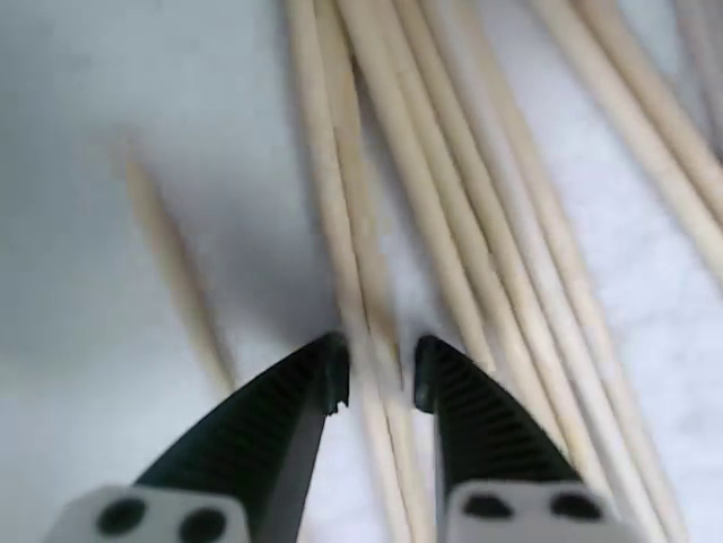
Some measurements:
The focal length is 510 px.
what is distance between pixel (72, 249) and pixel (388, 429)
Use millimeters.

Somewhere around 103 millimeters.

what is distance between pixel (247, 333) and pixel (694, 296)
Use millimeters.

Somewhere around 136 millimeters.

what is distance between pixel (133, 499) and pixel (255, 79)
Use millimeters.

Somewhere around 101 millimeters.

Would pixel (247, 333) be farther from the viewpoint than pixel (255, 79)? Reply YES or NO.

YES.

